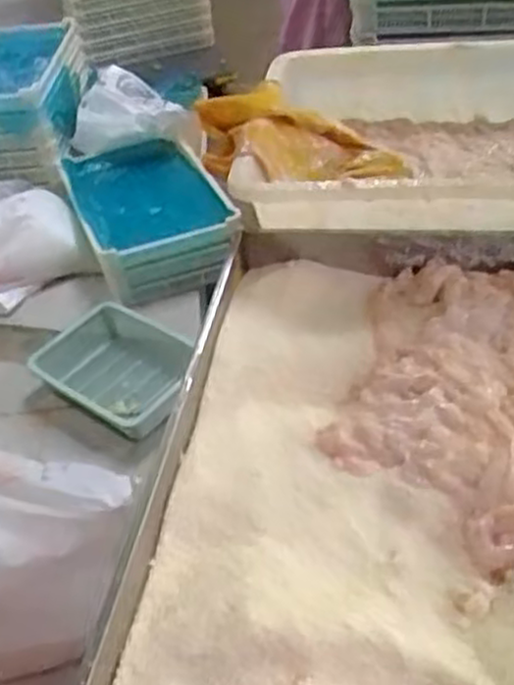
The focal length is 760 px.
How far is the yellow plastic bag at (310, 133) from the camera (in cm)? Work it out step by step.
Endpoints: (203, 160), (403, 158)
True size: about 23.9 cm
Apparent size = sqrt((403 - 203)^2 + (160 - 158)^2) = 200 px
Depth = focal length * true size / apparent size = 760 * 23.9 / 200 = 90.8 cm
